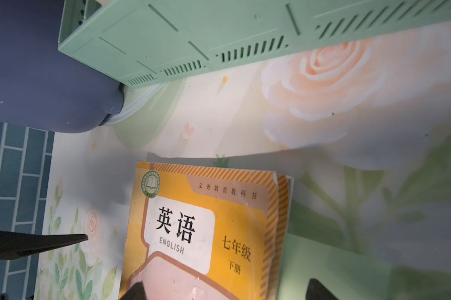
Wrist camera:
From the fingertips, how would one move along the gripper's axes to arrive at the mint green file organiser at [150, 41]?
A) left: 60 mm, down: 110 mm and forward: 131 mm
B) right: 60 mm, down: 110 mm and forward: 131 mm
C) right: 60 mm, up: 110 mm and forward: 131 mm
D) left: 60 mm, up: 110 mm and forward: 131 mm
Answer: D
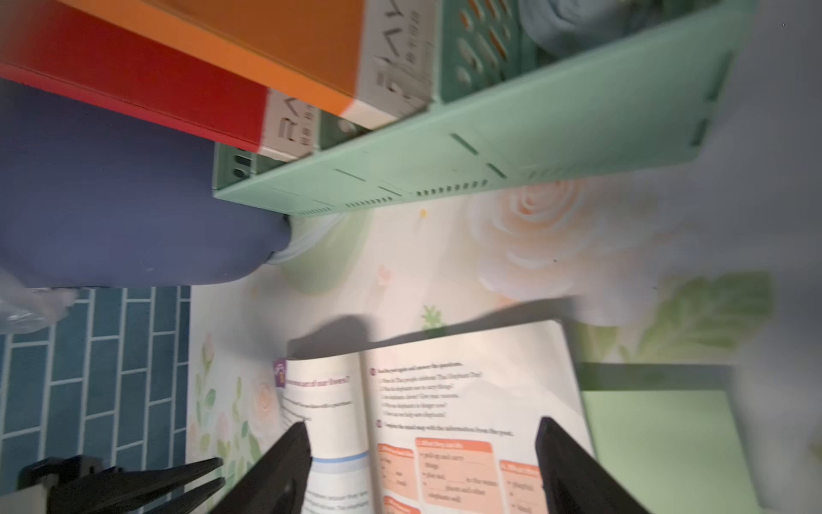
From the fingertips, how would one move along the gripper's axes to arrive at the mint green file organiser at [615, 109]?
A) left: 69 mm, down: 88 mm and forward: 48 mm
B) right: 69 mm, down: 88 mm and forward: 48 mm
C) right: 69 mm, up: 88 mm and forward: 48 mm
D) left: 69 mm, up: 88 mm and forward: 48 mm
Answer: C
